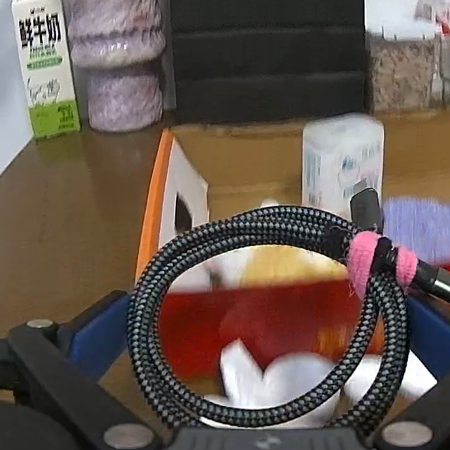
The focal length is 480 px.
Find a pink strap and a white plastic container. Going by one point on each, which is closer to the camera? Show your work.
Pink strap: pixel (363, 243), depth ≈ 15.0 cm
White plastic container: pixel (342, 152), depth ≈ 36.5 cm
Depths: 15.0 < 36.5
Answer: pink strap
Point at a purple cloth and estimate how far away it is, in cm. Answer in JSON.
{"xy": [441, 232], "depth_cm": 36.7}
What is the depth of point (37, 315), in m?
0.309
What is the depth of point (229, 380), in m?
0.226
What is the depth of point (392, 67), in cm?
64.6
